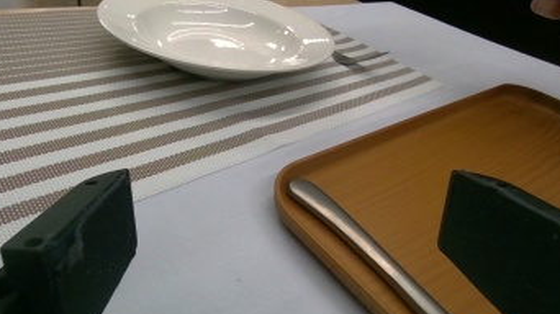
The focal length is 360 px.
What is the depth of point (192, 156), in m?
0.227
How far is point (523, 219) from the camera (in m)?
0.075
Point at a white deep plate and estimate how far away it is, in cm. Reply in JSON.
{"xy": [223, 33], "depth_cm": 37.9}
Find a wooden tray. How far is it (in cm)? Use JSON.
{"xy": [511, 136], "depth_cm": 31.4}
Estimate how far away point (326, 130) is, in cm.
27.9
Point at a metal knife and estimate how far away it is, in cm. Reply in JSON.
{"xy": [307, 193], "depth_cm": 20.2}
